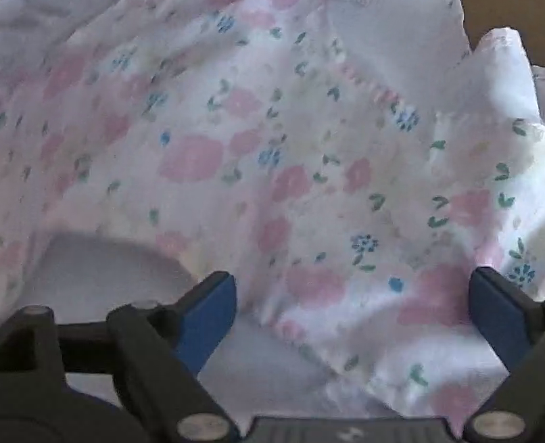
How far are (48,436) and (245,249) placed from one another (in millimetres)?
131

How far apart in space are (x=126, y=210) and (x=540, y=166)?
0.545 feet

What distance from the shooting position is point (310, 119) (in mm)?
220

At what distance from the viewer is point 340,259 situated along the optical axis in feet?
0.569

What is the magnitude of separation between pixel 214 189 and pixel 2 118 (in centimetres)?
15.1

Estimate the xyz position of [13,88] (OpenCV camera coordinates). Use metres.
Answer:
(-0.158, -0.073, 0.268)

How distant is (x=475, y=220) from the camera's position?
6.58 inches

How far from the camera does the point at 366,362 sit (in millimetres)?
150

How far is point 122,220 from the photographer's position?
201 millimetres

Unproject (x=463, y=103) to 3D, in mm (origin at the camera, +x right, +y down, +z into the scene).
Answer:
(82, -51, 203)

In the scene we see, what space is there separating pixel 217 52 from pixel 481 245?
6.85 inches

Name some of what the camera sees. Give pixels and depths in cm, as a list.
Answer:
- floral dress (247, 134): 22.0 cm

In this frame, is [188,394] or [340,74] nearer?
[188,394]

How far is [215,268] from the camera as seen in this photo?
0.183 m

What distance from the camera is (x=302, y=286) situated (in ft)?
0.561

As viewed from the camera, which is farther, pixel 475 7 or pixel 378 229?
pixel 475 7

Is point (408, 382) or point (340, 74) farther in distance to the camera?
point (340, 74)

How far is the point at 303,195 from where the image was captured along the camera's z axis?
0.633 ft
